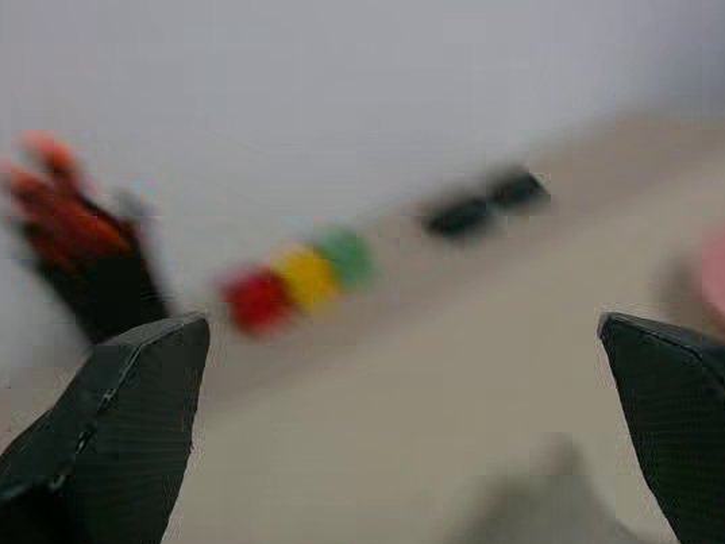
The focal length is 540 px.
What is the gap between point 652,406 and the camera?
8.5cm

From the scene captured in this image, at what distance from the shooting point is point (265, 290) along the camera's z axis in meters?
0.439

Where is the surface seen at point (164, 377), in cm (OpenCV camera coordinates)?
(-3.0, 1.6, 8.0)

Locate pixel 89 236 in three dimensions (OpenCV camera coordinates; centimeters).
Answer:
(-18.0, -2.3, 35.0)

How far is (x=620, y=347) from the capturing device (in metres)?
0.097

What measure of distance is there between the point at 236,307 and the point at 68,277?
0.417ft

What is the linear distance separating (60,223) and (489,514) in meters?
0.309

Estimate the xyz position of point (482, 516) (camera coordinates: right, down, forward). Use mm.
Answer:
(55, 111, 240)

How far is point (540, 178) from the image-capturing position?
59.8 centimetres

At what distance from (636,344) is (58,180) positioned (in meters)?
0.367

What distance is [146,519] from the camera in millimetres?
71

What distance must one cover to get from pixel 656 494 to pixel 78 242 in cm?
35.6

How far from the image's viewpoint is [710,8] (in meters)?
0.817

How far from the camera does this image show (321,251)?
0.462 m

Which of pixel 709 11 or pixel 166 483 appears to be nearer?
pixel 166 483

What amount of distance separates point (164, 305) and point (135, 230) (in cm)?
6.1

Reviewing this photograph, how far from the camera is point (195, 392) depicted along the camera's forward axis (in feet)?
0.314

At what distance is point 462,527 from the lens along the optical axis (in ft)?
0.780

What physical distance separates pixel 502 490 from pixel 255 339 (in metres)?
0.235
